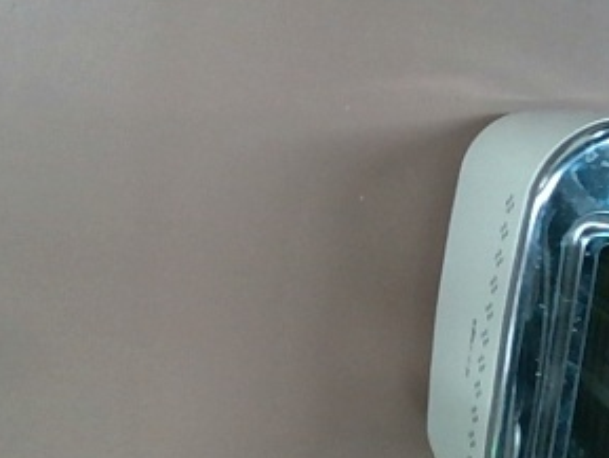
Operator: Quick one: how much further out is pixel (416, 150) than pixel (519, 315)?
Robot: 16.4 cm
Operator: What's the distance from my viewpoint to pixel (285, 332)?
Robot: 54.4 cm
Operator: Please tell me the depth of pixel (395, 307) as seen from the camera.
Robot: 54.3 cm
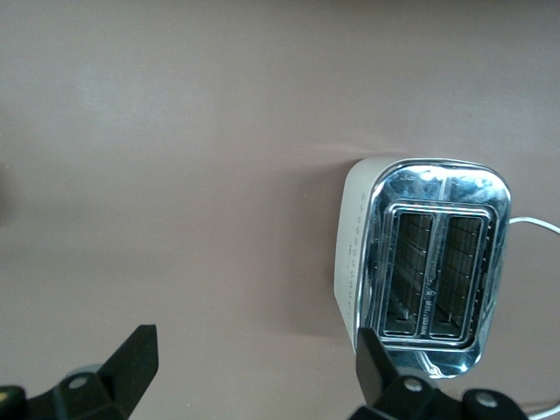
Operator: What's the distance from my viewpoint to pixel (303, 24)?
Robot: 48.7 cm
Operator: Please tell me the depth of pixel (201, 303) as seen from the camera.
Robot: 55.7 cm
